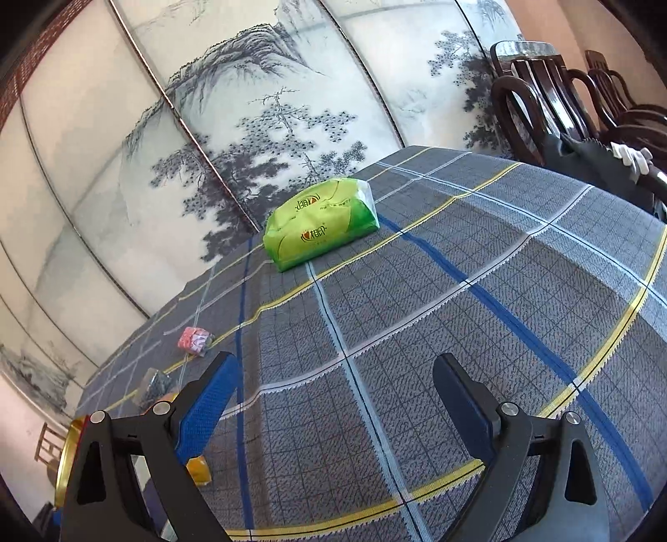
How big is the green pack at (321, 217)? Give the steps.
True size ≈ 13.9 cm
Edge pixels: (264, 243), (371, 196)
Size in the image = √((371 - 264)² + (243 - 196)²) = 117 px
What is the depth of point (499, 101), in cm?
58.1
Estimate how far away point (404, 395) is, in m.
0.14
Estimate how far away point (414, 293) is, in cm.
19.2
